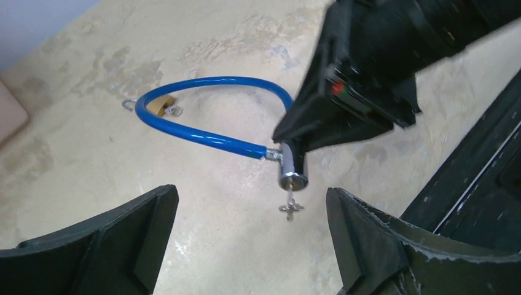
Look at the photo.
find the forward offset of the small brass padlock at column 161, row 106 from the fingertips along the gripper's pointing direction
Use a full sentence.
In the gripper's forward direction, the gap from the tips to the small brass padlock at column 161, row 106 measures 9.2 inches.

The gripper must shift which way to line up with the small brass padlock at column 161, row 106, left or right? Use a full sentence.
Relative to the end effector, the small brass padlock at column 161, row 106 falls on the left.

